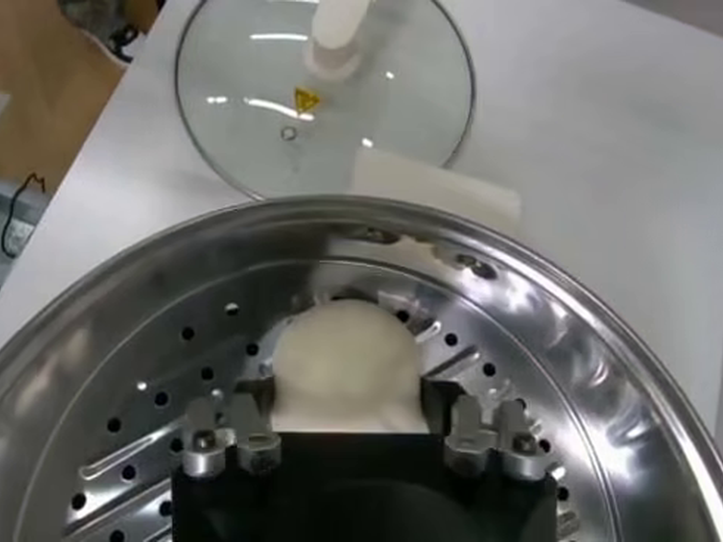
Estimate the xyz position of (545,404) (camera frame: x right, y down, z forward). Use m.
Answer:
(0.091, 0.067, 0.247)

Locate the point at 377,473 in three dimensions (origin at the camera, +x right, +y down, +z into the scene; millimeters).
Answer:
(5, 61, 146)

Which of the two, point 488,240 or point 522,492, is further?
point 488,240

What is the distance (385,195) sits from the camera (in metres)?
0.218

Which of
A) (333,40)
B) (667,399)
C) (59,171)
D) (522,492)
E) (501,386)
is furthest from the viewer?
(59,171)

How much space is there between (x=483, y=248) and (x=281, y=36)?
0.367 m

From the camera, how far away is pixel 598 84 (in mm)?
501

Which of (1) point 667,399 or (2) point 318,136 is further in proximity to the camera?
(2) point 318,136

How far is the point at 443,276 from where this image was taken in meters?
0.236

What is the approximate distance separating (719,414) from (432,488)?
40.4 cm

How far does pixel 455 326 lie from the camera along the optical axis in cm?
25.2

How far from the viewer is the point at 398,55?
1.557 feet

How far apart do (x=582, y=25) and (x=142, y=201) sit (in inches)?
18.79

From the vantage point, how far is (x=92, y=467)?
8.52 inches

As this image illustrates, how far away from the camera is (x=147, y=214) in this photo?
0.405 metres

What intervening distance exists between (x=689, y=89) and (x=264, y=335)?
518mm

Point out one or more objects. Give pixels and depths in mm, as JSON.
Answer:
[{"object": "perforated tray", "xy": [143, 426], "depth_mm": 225}]

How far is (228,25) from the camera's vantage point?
460 mm
